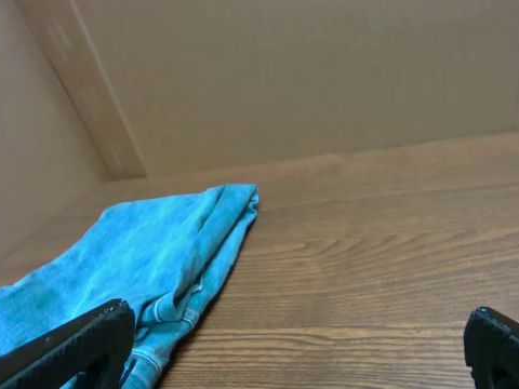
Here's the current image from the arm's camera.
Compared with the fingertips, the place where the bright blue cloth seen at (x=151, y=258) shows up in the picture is higher.
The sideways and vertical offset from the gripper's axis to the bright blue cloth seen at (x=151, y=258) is 162 millimeters to the left and 155 millimeters down.
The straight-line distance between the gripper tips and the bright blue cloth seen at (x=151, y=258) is 327 millimeters.
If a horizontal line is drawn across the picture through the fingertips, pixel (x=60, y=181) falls above it.
